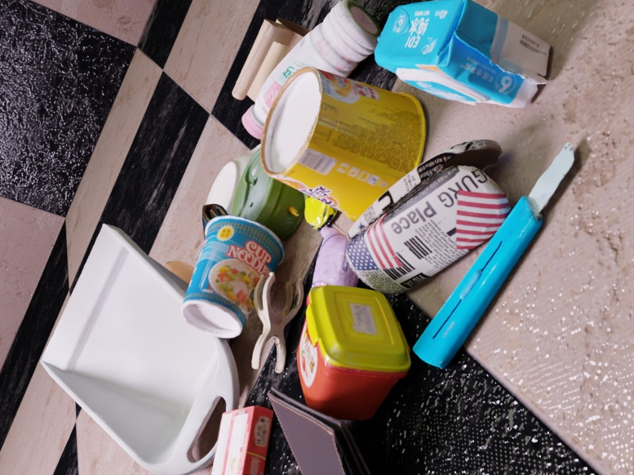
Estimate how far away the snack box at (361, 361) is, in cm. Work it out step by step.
Opposite edges: (353, 287), (353, 420)
Physical size ≈ 10.8 cm
Size in the image = 420 − 287 = 133 px
Focal length ≈ 750 px
Distance from the camera = focal length × physical size ÷ size in the image = 750 × 10.8 ÷ 133 = 60.9 cm
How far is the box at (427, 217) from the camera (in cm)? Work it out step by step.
Opposite edges: (345, 255), (501, 151)
Physical size ≈ 14.9 cm
Size in the image = √((501 − 345)² + (255 − 151)²) = 187 px
Distance from the camera = focal length × physical size ÷ size in the image = 750 × 14.9 ÷ 187 = 59.8 cm
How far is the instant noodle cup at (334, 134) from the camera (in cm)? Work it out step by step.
Opposite edges: (280, 92), (417, 166)
Physical size ≈ 14.9 cm
Size in the image = √((417 − 280)² + (166 − 92)²) = 156 px
Distance from the camera = focal length × physical size ÷ size in the image = 750 × 14.9 ÷ 156 = 71.6 cm
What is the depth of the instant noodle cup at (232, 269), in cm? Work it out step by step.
Opposite edges: (253, 221), (202, 330)
Physical size ≈ 13.4 cm
Size in the image = √((253 − 202)² + (330 − 221)²) = 120 px
Distance from the camera = focal length × physical size ÷ size in the image = 750 × 13.4 ÷ 120 = 83.8 cm
